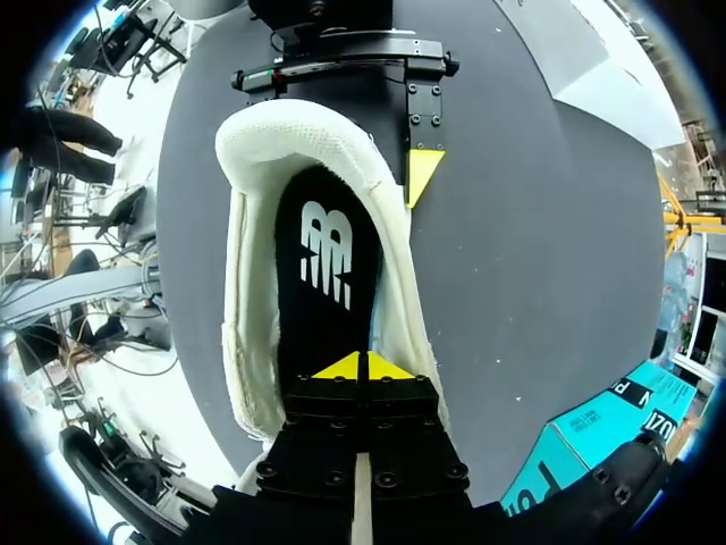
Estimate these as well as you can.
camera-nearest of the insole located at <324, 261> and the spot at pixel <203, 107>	The insole located at <324, 261>
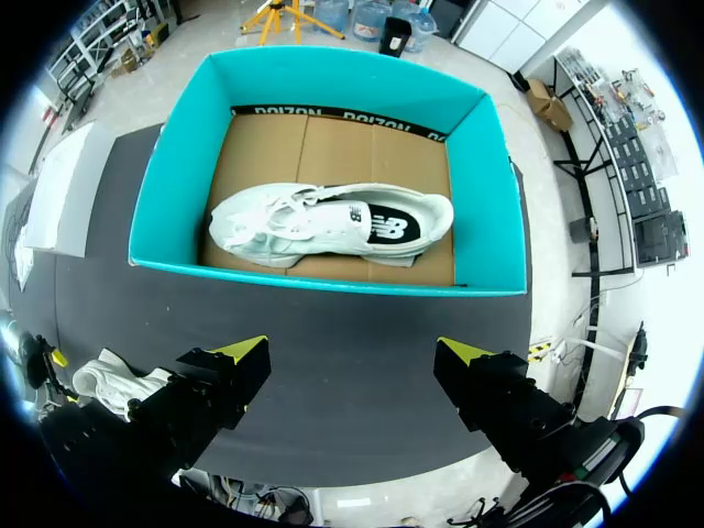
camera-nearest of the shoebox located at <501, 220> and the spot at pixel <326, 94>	The shoebox located at <501, 220>
